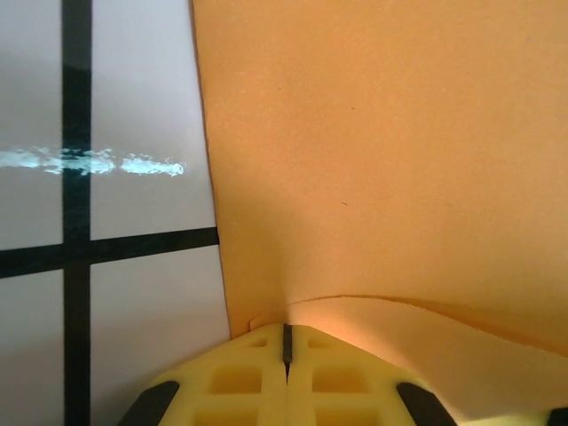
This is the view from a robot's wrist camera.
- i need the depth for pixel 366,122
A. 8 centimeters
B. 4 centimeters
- A.
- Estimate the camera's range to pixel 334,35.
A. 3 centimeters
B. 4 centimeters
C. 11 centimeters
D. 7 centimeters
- D.
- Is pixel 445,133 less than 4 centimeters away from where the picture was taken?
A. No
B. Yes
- A.
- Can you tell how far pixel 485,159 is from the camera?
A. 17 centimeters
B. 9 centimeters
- B.
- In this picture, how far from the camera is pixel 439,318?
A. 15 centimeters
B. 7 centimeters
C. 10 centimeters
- C.
